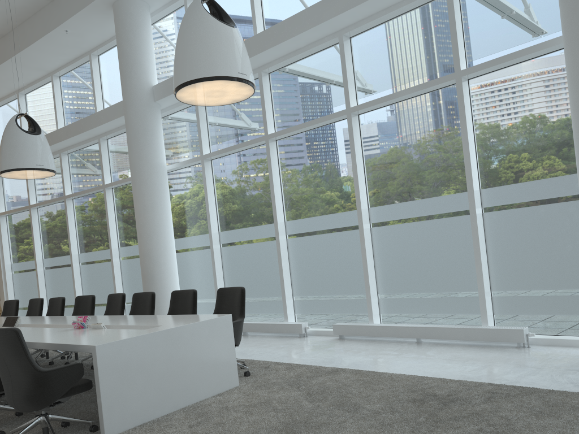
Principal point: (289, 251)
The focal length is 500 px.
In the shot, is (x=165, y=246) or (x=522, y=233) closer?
(x=522, y=233)

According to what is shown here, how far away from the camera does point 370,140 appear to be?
695cm

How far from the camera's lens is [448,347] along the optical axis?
19.2 ft

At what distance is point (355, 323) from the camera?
23.0 ft

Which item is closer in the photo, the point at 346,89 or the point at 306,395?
the point at 306,395

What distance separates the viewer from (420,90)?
623cm

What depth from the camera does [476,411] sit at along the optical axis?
3.61 metres

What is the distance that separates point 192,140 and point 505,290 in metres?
6.15

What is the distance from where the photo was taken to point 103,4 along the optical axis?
29.9 feet

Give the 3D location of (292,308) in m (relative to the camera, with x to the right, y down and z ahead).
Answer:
(0.04, 0.91, 8.07)

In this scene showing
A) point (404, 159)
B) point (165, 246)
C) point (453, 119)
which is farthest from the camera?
point (165, 246)

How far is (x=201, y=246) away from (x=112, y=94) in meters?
4.18

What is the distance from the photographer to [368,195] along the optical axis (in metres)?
7.03

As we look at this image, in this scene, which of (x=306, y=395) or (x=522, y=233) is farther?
(x=522, y=233)

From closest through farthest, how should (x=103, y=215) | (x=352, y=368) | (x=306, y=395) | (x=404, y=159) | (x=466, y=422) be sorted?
(x=466, y=422) → (x=306, y=395) → (x=352, y=368) → (x=404, y=159) → (x=103, y=215)

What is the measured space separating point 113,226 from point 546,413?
959 cm

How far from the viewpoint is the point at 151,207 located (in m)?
9.00

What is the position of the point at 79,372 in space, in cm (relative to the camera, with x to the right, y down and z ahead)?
(-164, 94, 391)

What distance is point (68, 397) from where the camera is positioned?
4.08m

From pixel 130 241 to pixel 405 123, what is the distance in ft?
21.9

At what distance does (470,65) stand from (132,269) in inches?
308

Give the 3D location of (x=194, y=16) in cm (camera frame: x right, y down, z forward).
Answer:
(-98, -242, 514)

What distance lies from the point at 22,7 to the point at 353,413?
408 inches
